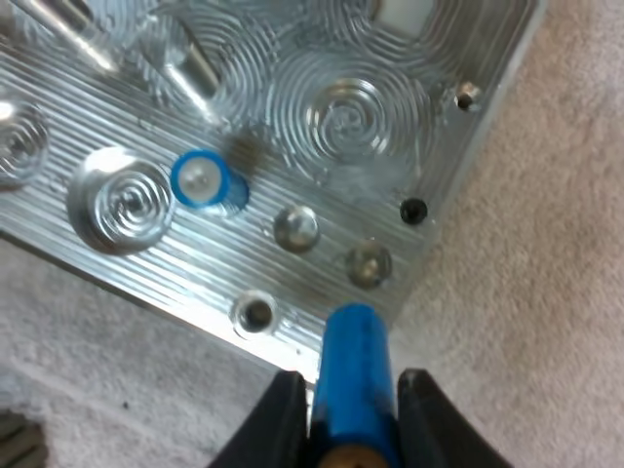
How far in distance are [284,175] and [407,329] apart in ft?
0.34

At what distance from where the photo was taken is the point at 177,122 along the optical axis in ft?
0.75

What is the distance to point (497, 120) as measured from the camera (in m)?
0.28

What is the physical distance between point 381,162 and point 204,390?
14.1 centimetres

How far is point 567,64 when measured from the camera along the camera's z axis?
0.934 ft

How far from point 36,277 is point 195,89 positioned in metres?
0.14

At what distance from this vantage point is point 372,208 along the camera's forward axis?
0.23m

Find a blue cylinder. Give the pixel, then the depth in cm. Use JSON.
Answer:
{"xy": [353, 341], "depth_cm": 13.5}

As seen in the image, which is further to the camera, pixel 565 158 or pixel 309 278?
pixel 565 158

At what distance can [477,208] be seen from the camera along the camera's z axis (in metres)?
0.28

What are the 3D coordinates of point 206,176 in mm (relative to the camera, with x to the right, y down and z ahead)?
(-35, -20, 182)

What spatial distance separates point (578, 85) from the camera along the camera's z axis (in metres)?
0.28

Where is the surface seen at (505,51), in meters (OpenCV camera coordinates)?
(0.071, -0.074, 0.228)

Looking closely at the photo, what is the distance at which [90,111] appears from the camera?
0.746 feet

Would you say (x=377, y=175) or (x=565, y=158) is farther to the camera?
(x=565, y=158)

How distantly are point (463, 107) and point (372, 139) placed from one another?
0.121 ft

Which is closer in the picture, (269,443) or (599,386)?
(269,443)

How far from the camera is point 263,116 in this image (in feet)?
0.75
